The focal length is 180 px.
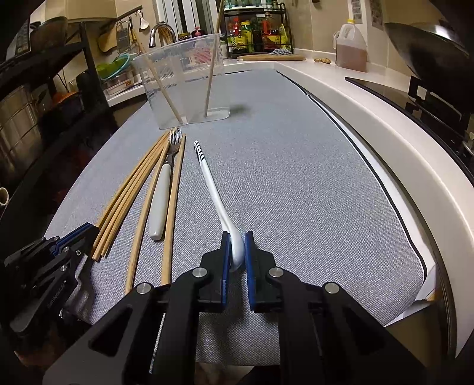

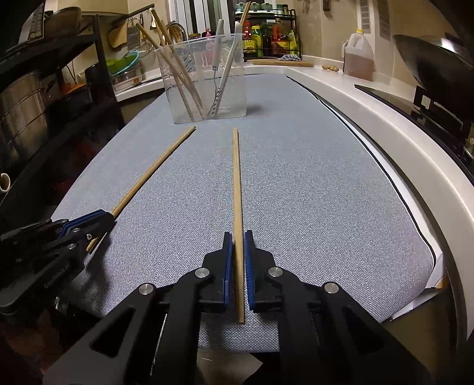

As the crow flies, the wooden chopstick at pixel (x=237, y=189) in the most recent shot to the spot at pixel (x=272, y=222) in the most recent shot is 5 cm.
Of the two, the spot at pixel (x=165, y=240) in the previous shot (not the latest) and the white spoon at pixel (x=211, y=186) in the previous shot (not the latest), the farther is the white spoon at pixel (x=211, y=186) in the previous shot (not the latest).
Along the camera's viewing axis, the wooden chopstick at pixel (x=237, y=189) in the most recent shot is 17 cm out.
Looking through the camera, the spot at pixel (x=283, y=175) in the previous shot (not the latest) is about 18 cm away.
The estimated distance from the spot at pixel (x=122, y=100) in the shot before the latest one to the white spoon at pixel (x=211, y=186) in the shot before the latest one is 84 cm.
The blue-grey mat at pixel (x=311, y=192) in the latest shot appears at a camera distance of 16 cm.
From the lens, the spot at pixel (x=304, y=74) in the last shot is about 41 cm away.
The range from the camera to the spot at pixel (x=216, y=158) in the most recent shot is 21 cm.
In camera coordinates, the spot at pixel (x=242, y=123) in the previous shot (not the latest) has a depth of 28 cm.
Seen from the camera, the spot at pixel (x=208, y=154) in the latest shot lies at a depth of 22 cm.
